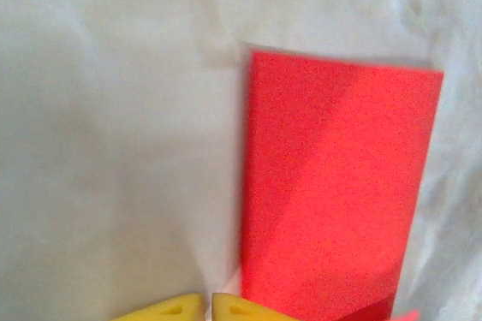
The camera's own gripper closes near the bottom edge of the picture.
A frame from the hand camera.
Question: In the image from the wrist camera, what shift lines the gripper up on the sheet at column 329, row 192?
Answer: right: 4.2 cm, then up: 2.0 cm

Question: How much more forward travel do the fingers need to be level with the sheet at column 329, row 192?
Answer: ~3.2 cm

